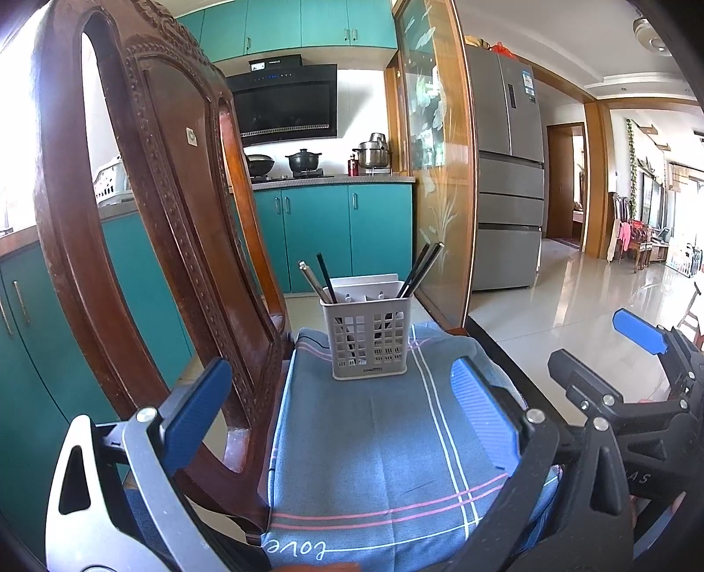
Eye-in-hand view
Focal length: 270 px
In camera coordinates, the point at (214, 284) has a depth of 10.5 inches.
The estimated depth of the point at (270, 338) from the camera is 16.4 inches.
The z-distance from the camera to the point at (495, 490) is 8.6 inches.
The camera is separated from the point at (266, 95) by 59.3 inches.
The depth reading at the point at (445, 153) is 46.2 inches.
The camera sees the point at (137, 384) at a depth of 4.8 inches.
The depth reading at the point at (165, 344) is 36.5 inches.
